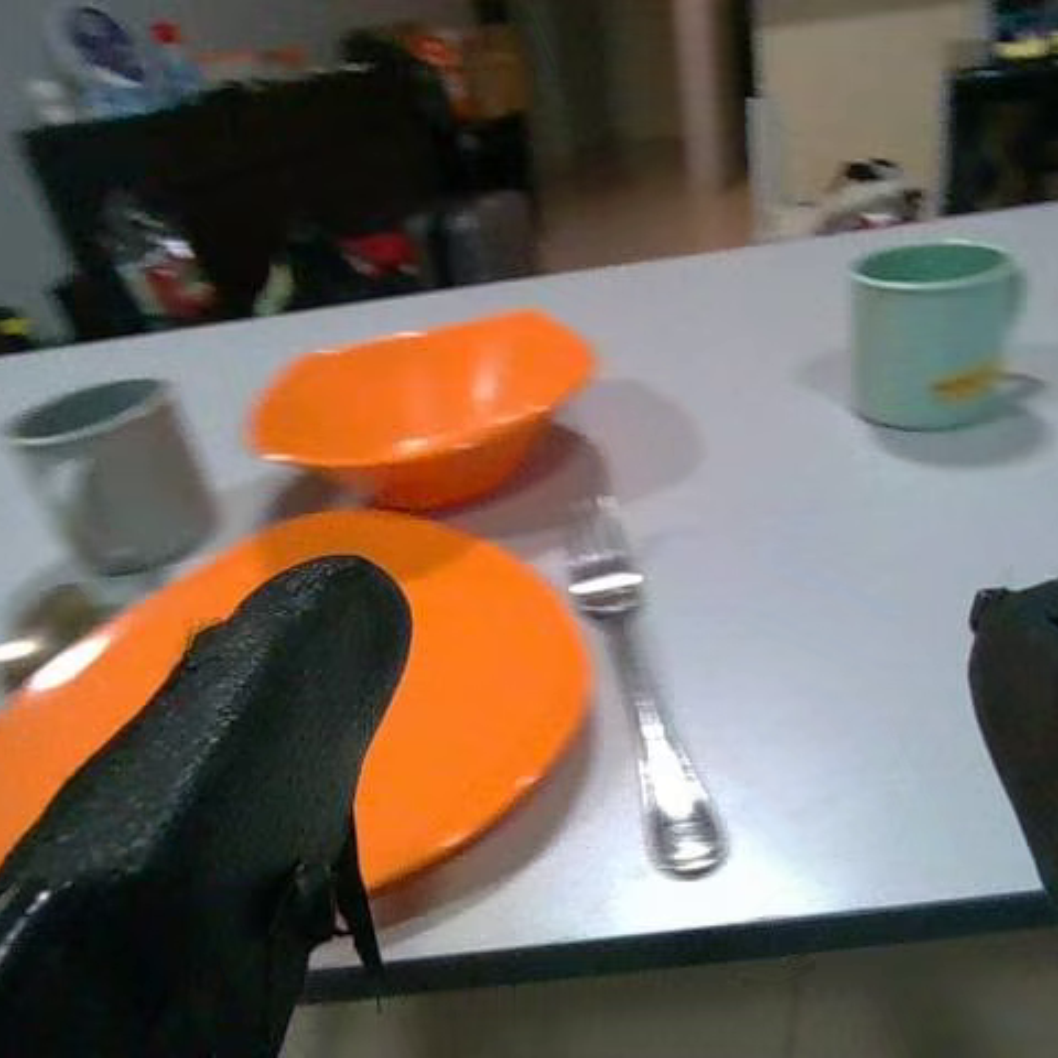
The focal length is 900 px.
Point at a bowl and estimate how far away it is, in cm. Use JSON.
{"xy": [419, 419], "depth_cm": 53.3}
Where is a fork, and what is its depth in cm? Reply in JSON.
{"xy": [607, 578], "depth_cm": 39.0}
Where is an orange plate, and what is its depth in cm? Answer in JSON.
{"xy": [512, 710], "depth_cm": 31.1}
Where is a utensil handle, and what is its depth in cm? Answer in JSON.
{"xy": [679, 816], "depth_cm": 27.8}
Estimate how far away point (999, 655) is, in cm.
9.5
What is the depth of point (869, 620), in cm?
35.0
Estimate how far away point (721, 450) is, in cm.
48.6
